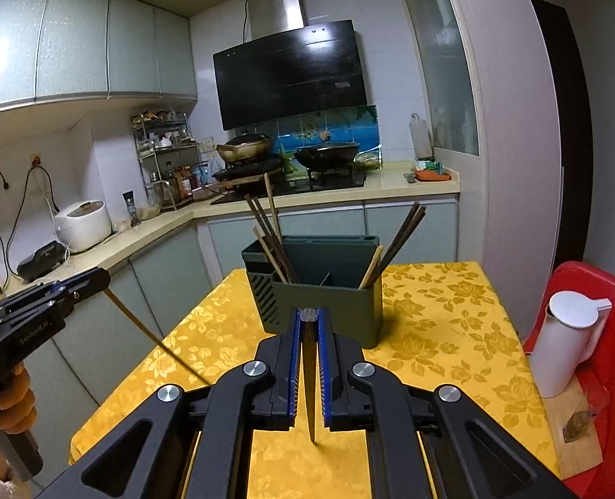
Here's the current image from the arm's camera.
Say which is nearer to the lens: the spot at (511,368) or the spot at (149,169). The nearer one is the spot at (511,368).
How far is the spot at (440,88) from where the picture was taken? That's 0.976 meters.
Estimate, in the real 3D scene, the distance from the spot at (402,176) to the spot at (511,368). I get 1.087 meters.
I want to know how far the spot at (149,169) is from the spot at (440,88). approx 1.594 meters
What is the distance between the camera and the spot at (500,265)? Roughly 0.749 meters from the viewpoint.
Distance between the spot at (500,265) and the spot at (179,274) please Estimated: 1.290 meters.
In terms of depth, which comes first from the camera: the spot at (373,143) or the spot at (402,176)? The spot at (402,176), it seems.
Guess how far the spot at (179,274) is from the lens. The spot at (179,274) sits about 1.160 meters away.
